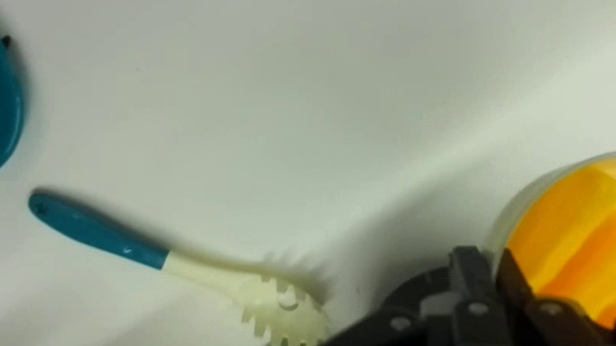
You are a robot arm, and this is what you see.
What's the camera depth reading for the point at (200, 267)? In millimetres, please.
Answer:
310
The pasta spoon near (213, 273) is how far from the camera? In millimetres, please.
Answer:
311
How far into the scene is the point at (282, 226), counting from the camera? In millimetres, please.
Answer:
307
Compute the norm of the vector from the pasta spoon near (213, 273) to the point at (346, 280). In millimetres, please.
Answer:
74
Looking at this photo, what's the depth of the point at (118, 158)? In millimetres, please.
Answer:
300
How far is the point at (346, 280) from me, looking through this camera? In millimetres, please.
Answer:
317
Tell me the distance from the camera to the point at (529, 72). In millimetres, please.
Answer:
271
